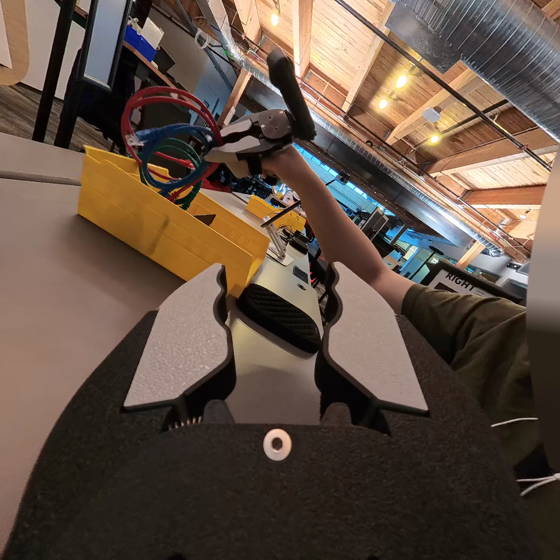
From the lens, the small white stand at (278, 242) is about 39.5 inches away.
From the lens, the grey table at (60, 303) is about 8.8 inches away.
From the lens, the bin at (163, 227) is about 13.8 inches away.
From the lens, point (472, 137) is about 157.3 inches away.
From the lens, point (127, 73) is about 81.4 inches away.
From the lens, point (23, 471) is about 5.1 inches away.
